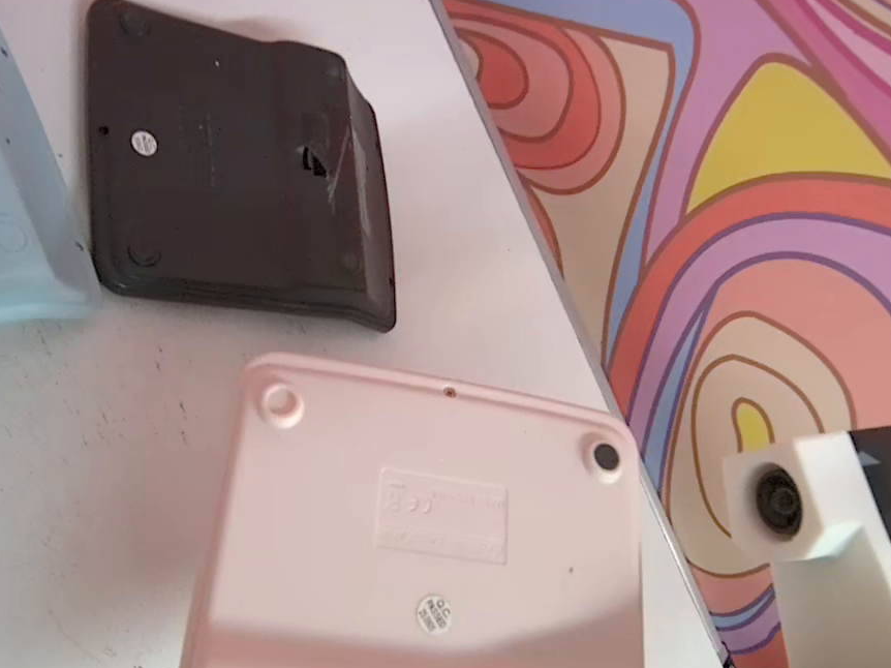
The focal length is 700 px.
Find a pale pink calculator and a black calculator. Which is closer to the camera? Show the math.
Pale pink calculator: at (407, 637), depth ~ 15.6 cm
Black calculator: at (236, 164), depth ~ 29.2 cm
Depths: 15.6 < 29.2
Closer: pale pink calculator
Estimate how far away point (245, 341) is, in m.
0.305
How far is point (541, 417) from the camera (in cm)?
18.9
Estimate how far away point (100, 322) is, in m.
0.265
